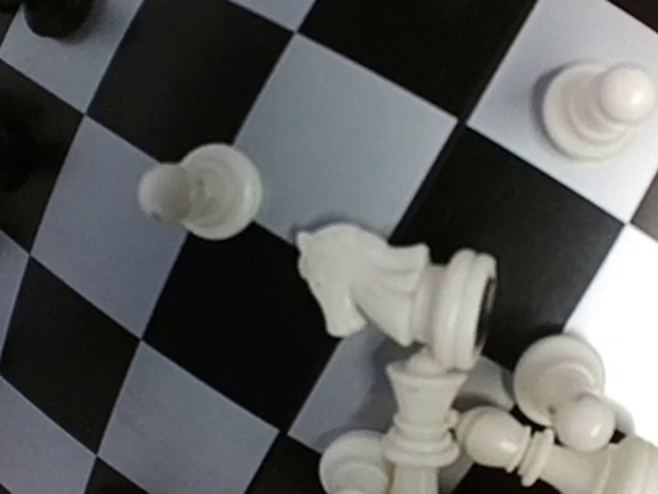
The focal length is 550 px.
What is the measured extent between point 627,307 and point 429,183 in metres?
0.040

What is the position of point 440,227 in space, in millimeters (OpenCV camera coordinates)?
(18, -3, 88)

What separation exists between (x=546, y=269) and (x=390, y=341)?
0.029 meters

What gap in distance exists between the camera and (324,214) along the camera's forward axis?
3.59 inches

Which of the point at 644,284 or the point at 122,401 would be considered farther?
the point at 122,401

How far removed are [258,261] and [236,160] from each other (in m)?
0.018

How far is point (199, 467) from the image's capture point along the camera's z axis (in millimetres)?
102

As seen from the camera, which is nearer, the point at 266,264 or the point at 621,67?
the point at 621,67

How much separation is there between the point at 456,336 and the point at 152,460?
0.070 m

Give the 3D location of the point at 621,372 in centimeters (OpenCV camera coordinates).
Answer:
(5.0, 2.2, 8.3)

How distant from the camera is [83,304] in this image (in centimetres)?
10.4

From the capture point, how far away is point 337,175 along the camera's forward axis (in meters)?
0.090

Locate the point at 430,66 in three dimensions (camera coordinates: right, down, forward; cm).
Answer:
(1.6, -3.0, 8.5)

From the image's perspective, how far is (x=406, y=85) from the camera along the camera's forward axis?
8.6 cm

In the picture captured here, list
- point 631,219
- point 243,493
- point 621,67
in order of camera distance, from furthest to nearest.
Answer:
point 243,493, point 631,219, point 621,67

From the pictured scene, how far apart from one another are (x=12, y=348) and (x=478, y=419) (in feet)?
0.327

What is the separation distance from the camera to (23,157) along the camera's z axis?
0.340 ft

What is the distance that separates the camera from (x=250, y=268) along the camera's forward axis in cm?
9.5

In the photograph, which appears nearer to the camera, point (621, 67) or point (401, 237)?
point (621, 67)

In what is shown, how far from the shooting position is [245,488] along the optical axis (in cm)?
10.1

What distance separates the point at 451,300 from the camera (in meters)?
0.073

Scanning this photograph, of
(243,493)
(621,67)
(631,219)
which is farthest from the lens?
(243,493)

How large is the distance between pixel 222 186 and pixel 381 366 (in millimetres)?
40
